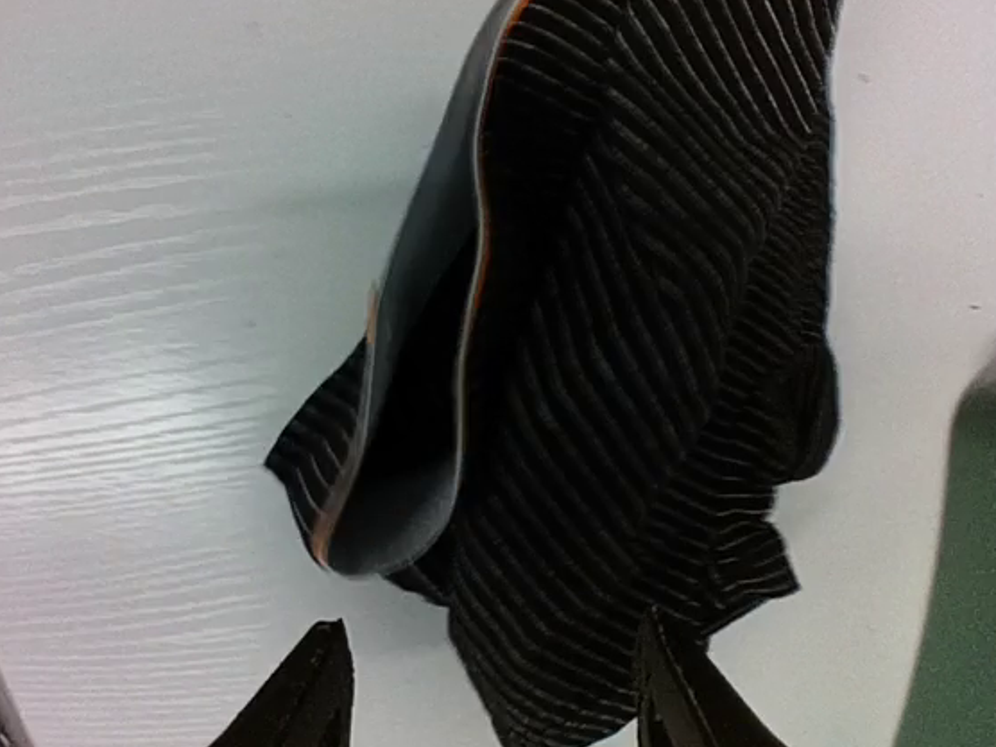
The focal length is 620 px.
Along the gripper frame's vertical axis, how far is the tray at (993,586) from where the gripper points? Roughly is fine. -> Down: 9 centimeters.
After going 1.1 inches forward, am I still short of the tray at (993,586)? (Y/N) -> Y.
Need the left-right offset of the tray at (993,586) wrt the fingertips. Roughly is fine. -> Right: 22 centimeters.
